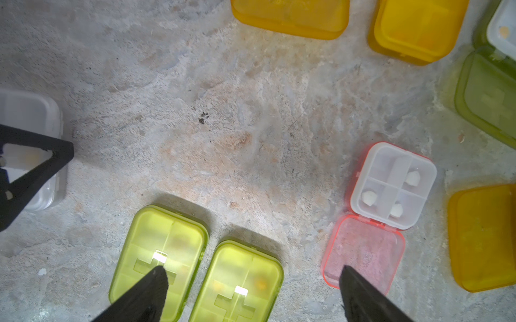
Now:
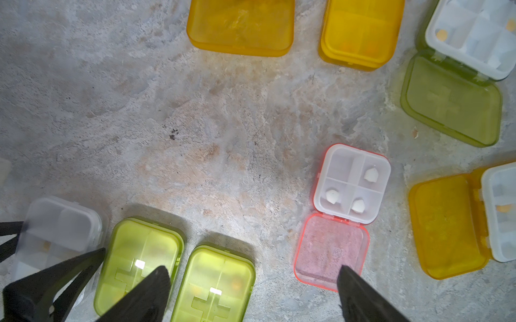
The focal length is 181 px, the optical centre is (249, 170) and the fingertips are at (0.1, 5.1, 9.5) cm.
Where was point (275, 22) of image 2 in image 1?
[325, 2]
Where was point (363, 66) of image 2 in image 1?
[416, 59]
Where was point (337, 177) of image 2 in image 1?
[378, 178]
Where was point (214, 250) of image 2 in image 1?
[241, 246]
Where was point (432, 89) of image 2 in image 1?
[486, 91]
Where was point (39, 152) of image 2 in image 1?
[53, 126]
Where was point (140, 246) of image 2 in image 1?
[163, 237]
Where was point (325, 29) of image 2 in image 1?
[382, 13]
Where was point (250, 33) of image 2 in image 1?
[296, 11]
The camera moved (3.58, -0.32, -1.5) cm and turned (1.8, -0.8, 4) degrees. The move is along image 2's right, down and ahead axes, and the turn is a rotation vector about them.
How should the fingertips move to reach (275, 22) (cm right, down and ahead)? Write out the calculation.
In image 1: (325, 2)
Lens distortion: small
Corrected for the turn = (325, 2) rotated by (-1.8, 0.8, -4) degrees = (314, 7)
Shift in x = 314 - 275 = 39 px
Pixels from centre = 314 - 249 = 65 px
Depth = (focal length * move right - pixels from centre * move ahead) / shift = (181 * 3.58 - 65 * (-1.5)) / 39 = (647.98 - (-97.5)) / 39 = 745.48 / 39 = 19.1 cm
Right of the camera: about 2.8 cm
Down from the camera: about -14.6 cm
Offset = (right, down, depth) - fingertips = (2.8, -14.6, 19.1) - (0.1, 5.1, 9.5) = (2.7, -19.7, 9.6) cm
If I closed now, would that point be between the fingertips? no
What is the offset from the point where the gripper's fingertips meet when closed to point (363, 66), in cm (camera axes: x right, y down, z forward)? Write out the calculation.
In image 1: (416, 59)
Lens distortion: small
Corrected for the turn = (416, 59) rotated by (-1.8, 0.8, -4) degrees = (409, 54)
Shift in x = 409 - 363 = 46 px
Pixels from centre = 409 - 249 = 160 px
Depth = (focal length * move right - pixels from centre * move ahead) / shift = (181 * 3.58 - 160 * (-1.5)) / 46 = (647.98 - (-240)) / 46 = 887.98 / 46 = 19.3 cm
Right of the camera: about 12.1 cm
Down from the camera: about -10.4 cm
Offset = (right, down, depth) - fingertips = (12.1, -10.4, 19.3) - (0.1, 5.1, 9.5) = (12.0, -15.5, 9.8) cm
If I closed now, would that point be between the fingertips? no
